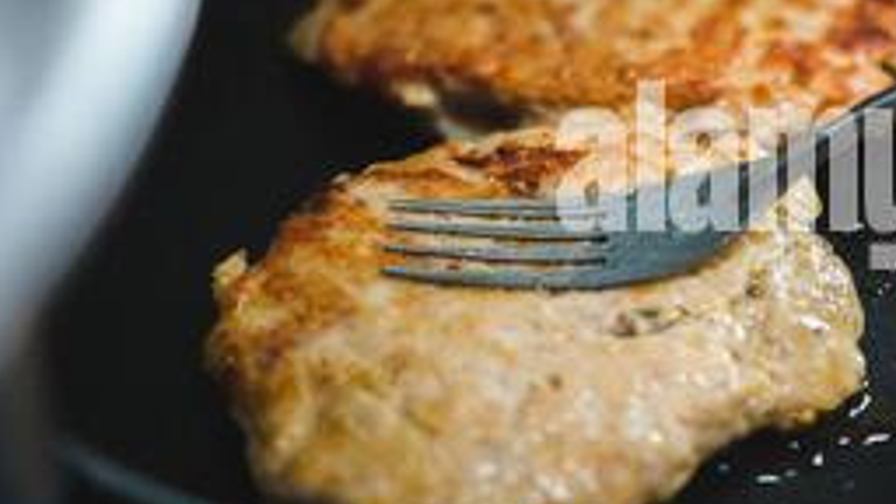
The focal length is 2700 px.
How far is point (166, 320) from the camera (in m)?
0.45
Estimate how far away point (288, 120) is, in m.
0.50
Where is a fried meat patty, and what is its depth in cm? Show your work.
Pixel: (516, 362)
Endpoints: (215, 369), (859, 348)
Size in pixels = √((859 − 215)² + (369 − 348)²) = 644 px
Real size ≈ 10.1 cm
Depth = focal length × real size ÷ size in pixels = 2700 × 10.1 ÷ 644 = 42.3 cm
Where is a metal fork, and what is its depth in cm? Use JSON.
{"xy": [673, 204], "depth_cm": 45.0}
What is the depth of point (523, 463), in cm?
40.9
